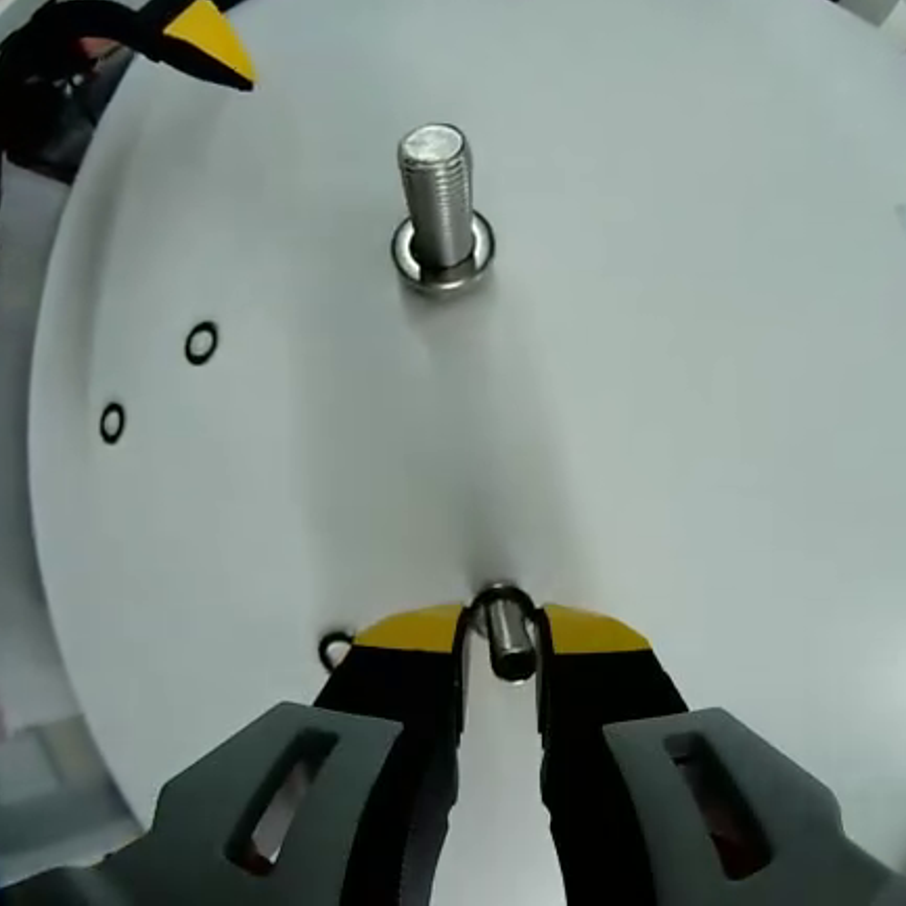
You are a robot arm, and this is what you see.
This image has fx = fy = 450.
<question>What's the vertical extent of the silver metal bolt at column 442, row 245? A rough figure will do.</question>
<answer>65 millimetres.</answer>
